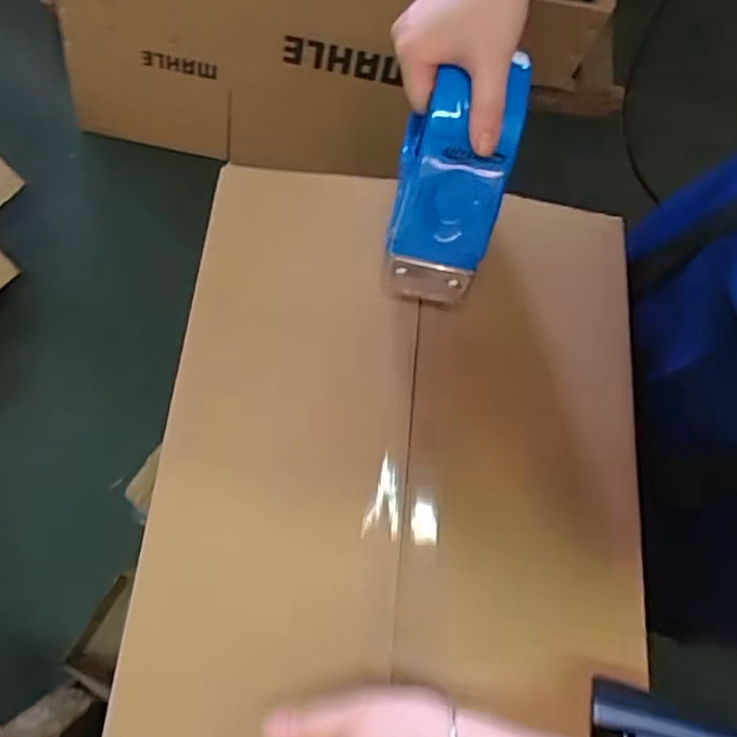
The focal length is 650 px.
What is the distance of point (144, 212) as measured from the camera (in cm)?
111.6

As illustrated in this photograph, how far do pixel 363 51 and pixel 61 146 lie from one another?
1.861 ft

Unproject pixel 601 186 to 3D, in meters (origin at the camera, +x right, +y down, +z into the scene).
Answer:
(0.547, -0.442, 1.549)

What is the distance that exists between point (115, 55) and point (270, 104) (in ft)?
0.889

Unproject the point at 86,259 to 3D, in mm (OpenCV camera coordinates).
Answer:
(-483, -190, 1065)

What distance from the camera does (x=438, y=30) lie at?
34.3 cm

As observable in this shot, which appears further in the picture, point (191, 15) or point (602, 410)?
point (191, 15)

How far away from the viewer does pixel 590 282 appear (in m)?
0.518

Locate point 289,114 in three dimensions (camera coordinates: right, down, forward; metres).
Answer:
(-0.138, -0.448, 1.081)

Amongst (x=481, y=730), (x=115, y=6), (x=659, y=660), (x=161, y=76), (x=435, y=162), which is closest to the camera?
(x=481, y=730)

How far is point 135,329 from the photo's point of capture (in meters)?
1.114

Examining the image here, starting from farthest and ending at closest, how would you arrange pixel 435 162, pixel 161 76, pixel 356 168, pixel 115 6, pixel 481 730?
1. pixel 356 168
2. pixel 161 76
3. pixel 115 6
4. pixel 435 162
5. pixel 481 730

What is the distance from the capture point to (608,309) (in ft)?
1.708

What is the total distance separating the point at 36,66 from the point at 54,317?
1.826ft

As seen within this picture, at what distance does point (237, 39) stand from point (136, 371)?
0.583 m

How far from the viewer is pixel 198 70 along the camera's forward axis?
3.325 ft

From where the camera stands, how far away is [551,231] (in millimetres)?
506

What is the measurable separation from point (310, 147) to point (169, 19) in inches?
12.84

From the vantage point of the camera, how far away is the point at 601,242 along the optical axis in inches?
20.09

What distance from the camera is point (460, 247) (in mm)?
412

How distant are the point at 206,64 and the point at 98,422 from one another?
62.8 cm

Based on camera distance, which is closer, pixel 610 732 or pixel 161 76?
pixel 610 732
